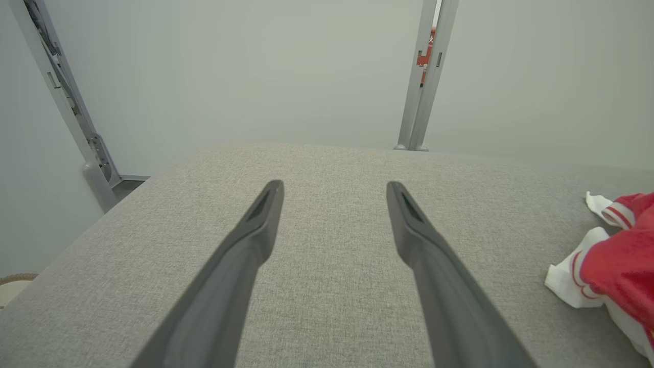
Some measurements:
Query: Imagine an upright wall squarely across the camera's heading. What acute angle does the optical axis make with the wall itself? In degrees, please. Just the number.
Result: 54
